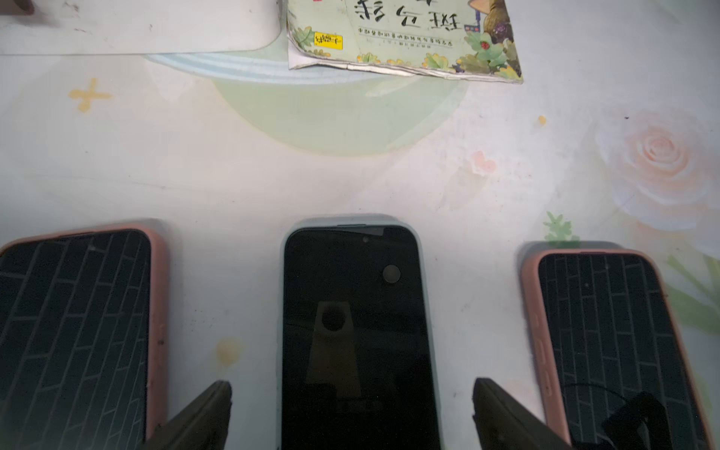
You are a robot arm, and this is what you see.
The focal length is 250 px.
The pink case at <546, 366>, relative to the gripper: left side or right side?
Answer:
right
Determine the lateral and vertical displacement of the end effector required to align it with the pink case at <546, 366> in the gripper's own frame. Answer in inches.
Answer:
3.8 right and 0.8 down
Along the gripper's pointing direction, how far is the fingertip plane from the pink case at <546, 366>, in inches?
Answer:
0.9
